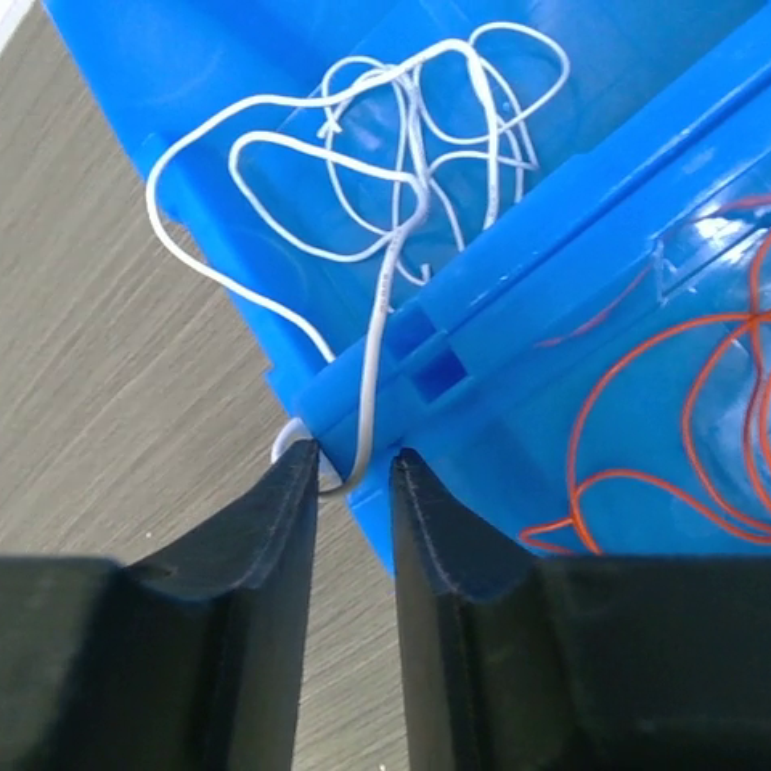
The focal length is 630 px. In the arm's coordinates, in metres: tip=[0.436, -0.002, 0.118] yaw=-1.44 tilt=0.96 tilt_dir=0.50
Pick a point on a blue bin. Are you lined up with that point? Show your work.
Blue bin: pixel (694, 103)
Spot straight below the gripper: (473, 432)
Offset right in the image ≈ 0.072 m
Offset up in the image ≈ 0.066 m
Image right, in the arm's axes = (cos(yaw), sin(yaw)) = (cos(-1.44), sin(-1.44)) = (0.130, -0.991)
Image up, in the arm's axes = (-sin(yaw), cos(yaw)) = (0.991, 0.130)
Move = offset right · image right + offset up · image up = 0.072 · (0.130, -0.991) + 0.066 · (0.991, 0.130) = (0.075, -0.063) m
Goal = tip + move = (0.436, -0.002) + (0.075, -0.063) = (0.511, -0.065) m
Distance to move = √(0.075² + (-0.063)²) = 0.098 m
Lined up (within 0.02 m)? 0.098 ≥ 0.02, so no
